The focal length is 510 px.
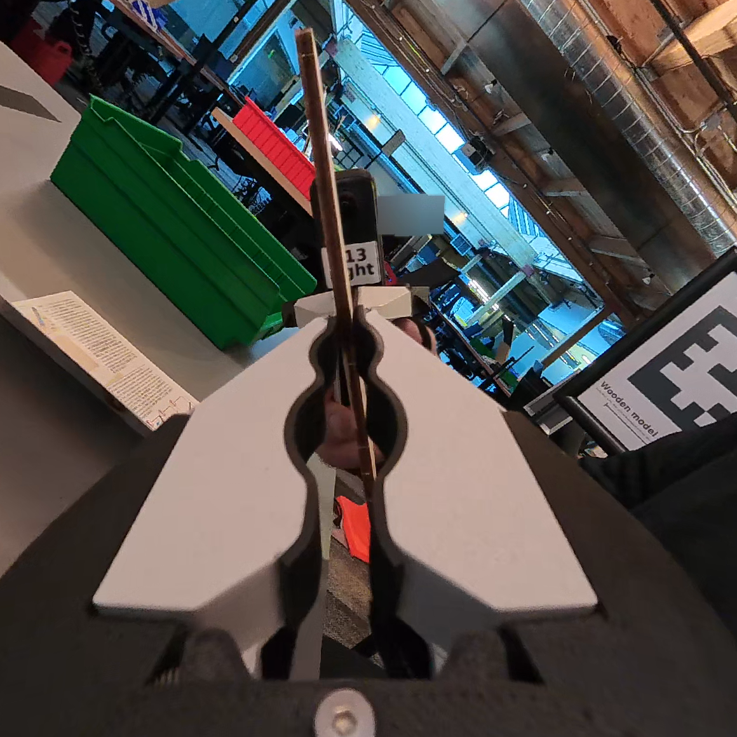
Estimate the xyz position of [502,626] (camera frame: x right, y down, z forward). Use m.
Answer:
(0.016, 0.031, 0.063)

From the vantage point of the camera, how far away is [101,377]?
1.194 ft

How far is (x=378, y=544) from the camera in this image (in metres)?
0.072

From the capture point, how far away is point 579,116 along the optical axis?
419.8cm

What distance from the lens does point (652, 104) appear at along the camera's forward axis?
3.753m

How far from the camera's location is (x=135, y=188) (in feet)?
1.742

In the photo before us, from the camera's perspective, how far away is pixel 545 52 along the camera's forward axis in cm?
404.1

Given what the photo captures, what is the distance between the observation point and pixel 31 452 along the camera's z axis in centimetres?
27.6

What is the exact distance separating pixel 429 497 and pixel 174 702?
0.139 ft

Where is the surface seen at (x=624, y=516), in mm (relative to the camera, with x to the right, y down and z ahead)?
(37, 22, 77)

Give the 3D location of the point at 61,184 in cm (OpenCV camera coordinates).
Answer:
(-33.7, -20.0, 54.4)

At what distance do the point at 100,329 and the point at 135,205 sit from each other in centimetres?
19.5

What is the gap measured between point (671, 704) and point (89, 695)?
6.2 centimetres

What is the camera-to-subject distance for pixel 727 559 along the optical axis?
338 millimetres

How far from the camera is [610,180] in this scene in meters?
4.374
